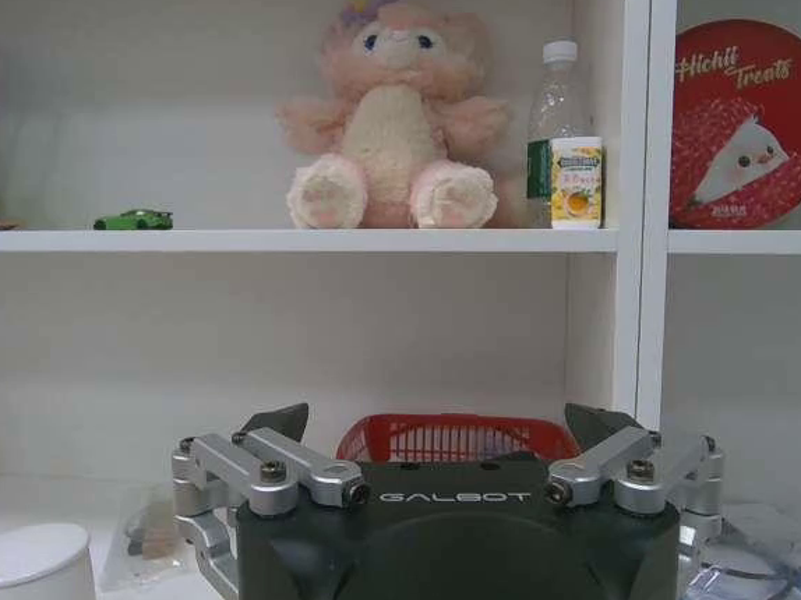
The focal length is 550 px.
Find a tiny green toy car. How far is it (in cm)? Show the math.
Position in the image: (136, 219)
Opposite edges: (99, 219), (172, 219)
Size in pixels = 172 - 99 = 73 px
True size ≈ 7.6 cm
Distance = focal length × true size / size in pixels = 550 × 7.6 / 73 = 57.3 cm
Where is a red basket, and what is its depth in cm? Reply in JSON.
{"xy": [450, 437], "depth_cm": 69.4}
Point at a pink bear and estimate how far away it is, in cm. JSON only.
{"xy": [391, 119], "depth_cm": 55.9}
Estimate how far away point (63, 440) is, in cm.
77.5
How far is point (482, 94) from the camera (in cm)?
63.3
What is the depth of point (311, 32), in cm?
68.0
